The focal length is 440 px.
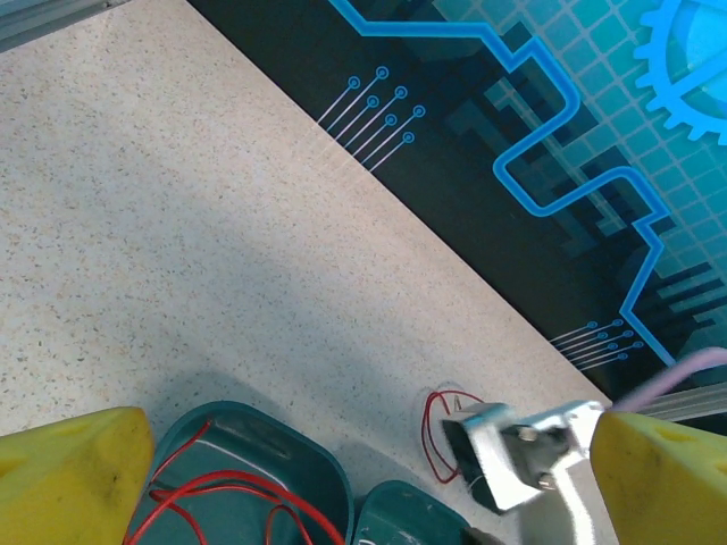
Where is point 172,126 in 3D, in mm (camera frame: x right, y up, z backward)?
(-210, 159, -482)

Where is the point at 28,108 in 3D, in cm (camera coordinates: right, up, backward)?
(-29.5, 14.4, -38.6)

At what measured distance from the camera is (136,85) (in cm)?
47.4

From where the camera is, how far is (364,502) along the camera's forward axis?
1.193ft

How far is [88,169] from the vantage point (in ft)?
1.30

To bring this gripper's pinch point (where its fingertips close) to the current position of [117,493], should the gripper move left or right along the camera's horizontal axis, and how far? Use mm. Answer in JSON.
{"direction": "left", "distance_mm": 48}

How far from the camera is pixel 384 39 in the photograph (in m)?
0.57

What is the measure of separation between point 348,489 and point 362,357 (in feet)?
0.60

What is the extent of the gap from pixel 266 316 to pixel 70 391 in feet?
0.60

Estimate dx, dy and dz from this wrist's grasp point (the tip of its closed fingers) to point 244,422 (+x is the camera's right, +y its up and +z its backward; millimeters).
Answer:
(-93, -82, -247)

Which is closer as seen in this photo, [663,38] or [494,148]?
[663,38]

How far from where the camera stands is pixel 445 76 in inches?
23.16

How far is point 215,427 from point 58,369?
0.394 ft

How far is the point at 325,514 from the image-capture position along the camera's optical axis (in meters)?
0.36

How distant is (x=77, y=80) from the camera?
1.406ft

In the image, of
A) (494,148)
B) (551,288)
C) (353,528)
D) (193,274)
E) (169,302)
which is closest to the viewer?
(353,528)

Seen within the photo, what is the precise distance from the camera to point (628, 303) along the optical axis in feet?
2.54

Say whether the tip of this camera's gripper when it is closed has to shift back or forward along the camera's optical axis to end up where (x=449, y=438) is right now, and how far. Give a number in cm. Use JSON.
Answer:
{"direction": "forward", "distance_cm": 11.9}

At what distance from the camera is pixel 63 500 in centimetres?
7.0

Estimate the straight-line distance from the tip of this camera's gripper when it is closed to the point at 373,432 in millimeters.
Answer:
415

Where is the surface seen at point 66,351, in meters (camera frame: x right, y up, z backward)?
(-0.221, -0.059, -0.325)

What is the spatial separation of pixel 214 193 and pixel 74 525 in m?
0.44

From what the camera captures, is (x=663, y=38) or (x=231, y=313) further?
(x=663, y=38)

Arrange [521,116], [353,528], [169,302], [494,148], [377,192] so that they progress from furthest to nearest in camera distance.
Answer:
[377,192], [494,148], [521,116], [169,302], [353,528]

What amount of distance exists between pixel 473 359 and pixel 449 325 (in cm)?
6.4

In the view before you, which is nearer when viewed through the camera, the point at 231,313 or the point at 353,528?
the point at 353,528

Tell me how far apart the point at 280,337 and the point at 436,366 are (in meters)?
0.25
